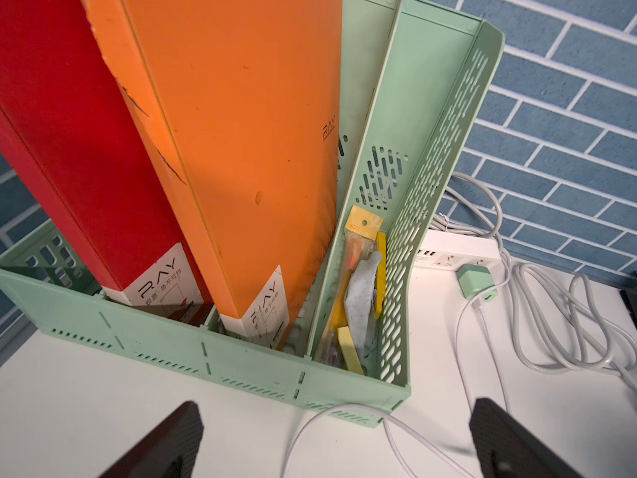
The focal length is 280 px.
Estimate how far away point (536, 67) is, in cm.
35.5
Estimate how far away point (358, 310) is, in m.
0.316
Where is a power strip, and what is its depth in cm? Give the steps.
Location: (447, 251)
Edge pixels: (456, 271), (460, 234)
Span in pixels = sqrt((460 - 456)^2 + (271 - 234)^2) = 37 px
Actual span: about 5.6 cm
Distance = focal length * actual span / span in pixels = 280 * 5.6 / 37 = 42.4 cm
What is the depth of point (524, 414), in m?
0.317
